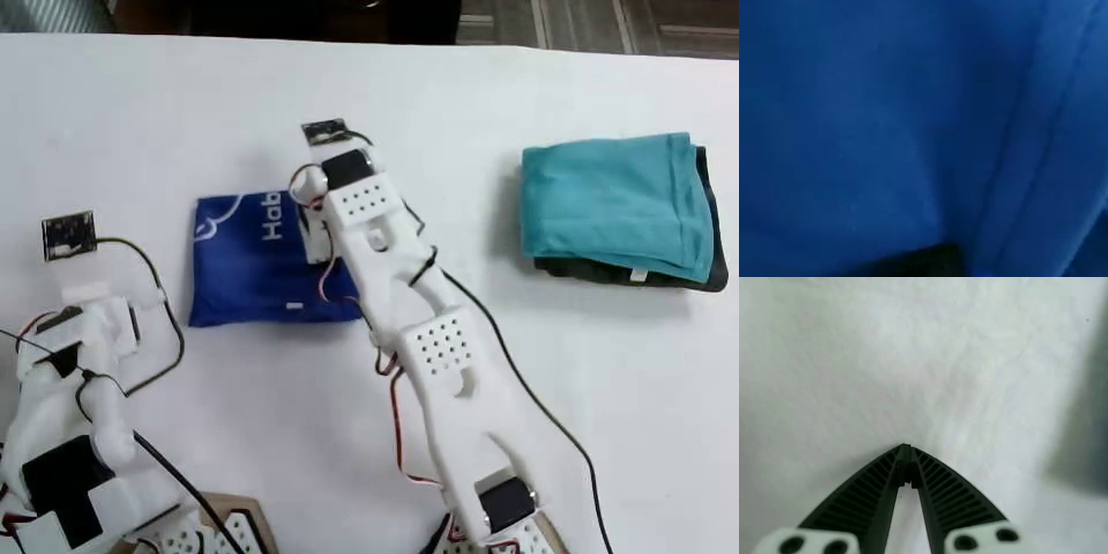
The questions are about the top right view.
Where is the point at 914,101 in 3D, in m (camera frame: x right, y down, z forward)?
(-0.002, -0.007, 0.108)

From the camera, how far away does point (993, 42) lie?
0.099m

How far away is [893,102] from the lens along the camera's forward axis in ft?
0.357

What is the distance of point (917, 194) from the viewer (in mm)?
115

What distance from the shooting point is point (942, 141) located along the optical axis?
0.360ft

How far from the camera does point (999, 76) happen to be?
0.330 feet

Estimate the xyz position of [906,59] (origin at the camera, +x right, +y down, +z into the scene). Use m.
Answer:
(-0.003, -0.015, 0.105)

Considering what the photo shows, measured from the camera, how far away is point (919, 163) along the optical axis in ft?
0.369

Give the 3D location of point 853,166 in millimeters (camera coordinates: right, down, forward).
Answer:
(-14, 6, 114)

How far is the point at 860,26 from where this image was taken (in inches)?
4.09

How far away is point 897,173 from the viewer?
11.4 cm

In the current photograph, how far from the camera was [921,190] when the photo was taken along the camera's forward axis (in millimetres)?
115
